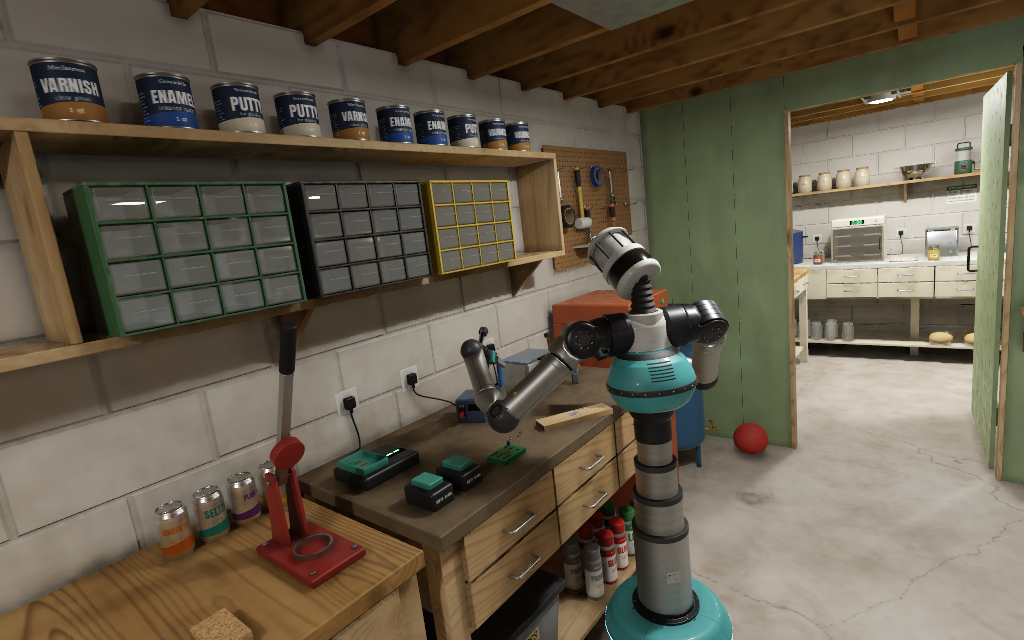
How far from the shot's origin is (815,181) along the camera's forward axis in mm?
5183

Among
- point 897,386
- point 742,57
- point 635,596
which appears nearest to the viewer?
point 635,596

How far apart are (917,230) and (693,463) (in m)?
3.49

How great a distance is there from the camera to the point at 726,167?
313.3cm

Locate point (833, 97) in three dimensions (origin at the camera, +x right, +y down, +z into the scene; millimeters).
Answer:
(1694, -1172, 2740)

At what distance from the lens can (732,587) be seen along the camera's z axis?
2127 millimetres

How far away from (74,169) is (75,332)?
1.379 feet

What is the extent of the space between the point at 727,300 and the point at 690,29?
181.3cm

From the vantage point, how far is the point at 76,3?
3.807ft

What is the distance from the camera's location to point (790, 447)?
3.24m

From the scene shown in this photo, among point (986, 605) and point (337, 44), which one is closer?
point (337, 44)

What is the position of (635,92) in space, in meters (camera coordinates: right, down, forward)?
(0.670, -1.234, 2.822)

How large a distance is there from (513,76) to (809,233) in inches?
164.96

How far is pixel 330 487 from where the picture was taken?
1.48 meters

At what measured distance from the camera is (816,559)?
223.2 cm

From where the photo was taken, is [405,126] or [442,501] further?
[405,126]

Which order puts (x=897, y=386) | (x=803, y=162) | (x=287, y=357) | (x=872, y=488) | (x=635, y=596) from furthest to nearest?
1. (x=803, y=162)
2. (x=897, y=386)
3. (x=872, y=488)
4. (x=635, y=596)
5. (x=287, y=357)

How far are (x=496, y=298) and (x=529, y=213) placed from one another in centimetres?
43.0

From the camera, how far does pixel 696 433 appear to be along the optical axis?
3.03 meters

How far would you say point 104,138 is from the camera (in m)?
1.05

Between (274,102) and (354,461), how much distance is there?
1075 millimetres

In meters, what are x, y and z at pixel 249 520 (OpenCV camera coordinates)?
(-0.666, 0.509, 1.320)

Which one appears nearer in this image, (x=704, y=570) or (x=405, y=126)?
(x=405, y=126)
